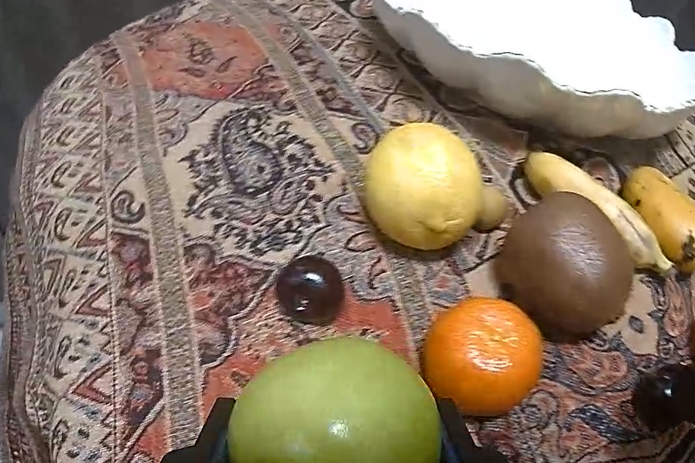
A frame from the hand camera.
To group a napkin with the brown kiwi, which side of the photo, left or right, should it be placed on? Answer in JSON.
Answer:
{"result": "right"}
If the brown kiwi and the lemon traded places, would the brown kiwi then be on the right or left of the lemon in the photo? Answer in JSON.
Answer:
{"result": "left"}
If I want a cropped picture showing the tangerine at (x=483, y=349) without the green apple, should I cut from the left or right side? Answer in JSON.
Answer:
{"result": "left"}
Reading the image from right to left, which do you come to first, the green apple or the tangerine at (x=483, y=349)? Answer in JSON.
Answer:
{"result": "the tangerine"}
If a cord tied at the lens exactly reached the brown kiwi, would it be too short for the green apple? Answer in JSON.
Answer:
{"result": "no"}
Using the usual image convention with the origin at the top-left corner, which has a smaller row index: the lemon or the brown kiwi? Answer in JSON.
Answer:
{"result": "the lemon"}
